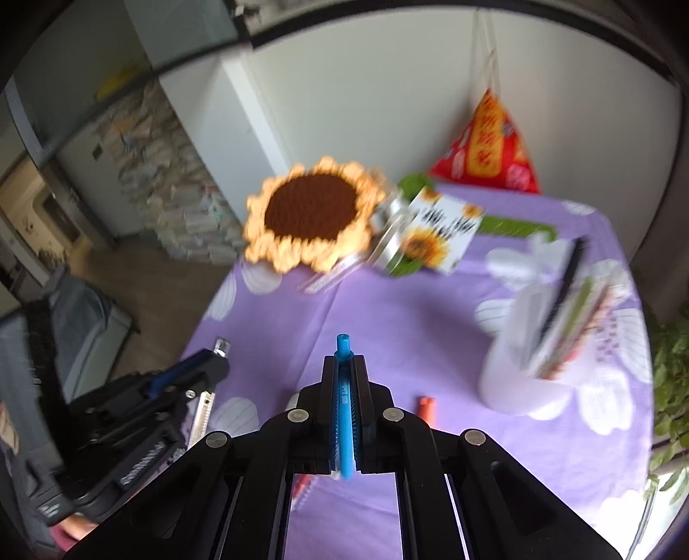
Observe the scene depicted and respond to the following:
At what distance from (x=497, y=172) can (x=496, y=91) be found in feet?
0.644

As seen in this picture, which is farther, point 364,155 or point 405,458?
point 364,155

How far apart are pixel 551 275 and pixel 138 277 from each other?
2.226 metres

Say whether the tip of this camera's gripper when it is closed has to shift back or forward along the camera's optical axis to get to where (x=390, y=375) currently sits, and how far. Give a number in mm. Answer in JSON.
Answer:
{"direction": "forward", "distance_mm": 103}

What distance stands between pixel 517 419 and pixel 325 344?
20.2cm

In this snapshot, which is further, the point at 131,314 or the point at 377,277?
the point at 131,314

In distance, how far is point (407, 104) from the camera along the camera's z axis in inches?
17.00

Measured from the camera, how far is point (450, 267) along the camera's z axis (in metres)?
0.258

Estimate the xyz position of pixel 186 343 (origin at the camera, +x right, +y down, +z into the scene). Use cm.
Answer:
(-70.7, 22.1, 104.8)

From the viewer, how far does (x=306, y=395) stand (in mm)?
95

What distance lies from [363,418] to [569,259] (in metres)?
0.143

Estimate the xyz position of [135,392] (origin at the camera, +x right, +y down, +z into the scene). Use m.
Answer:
(-0.145, 0.069, 0.135)

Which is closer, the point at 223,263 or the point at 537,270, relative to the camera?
the point at 537,270

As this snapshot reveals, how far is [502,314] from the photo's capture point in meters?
0.233

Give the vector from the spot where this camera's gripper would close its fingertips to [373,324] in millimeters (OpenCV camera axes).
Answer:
(31, -6, 140)

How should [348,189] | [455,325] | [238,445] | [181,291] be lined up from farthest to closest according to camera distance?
[181,291] → [348,189] → [455,325] → [238,445]

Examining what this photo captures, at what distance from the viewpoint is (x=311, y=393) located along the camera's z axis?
0.096m

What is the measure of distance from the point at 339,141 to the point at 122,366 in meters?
1.543

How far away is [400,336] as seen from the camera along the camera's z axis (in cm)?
25.4

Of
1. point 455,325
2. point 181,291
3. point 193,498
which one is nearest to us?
point 193,498

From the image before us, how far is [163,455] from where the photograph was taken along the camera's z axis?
0.082m

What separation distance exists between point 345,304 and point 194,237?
120.8 cm

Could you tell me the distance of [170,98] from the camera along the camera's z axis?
0.449 meters

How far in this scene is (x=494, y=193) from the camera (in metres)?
0.331

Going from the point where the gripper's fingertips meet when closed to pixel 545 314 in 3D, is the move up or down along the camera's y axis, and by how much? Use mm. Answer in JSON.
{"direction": "up", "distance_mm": 23}

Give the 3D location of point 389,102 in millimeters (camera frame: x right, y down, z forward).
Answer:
(99, -400, 441)

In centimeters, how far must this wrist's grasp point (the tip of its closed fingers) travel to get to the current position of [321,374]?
13.1
